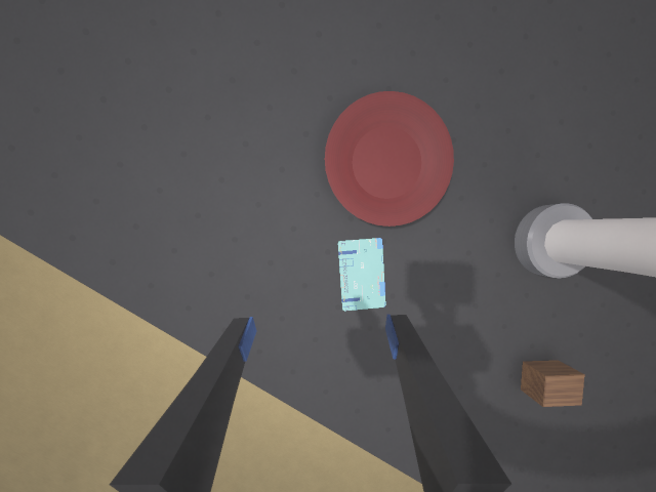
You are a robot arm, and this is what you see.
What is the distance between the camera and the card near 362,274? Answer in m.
0.28 m.
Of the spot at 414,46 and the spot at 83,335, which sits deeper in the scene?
The spot at 83,335.
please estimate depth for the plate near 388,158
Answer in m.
0.27 m.
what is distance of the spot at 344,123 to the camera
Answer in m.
0.25 m.
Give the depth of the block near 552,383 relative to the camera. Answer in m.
0.27 m.
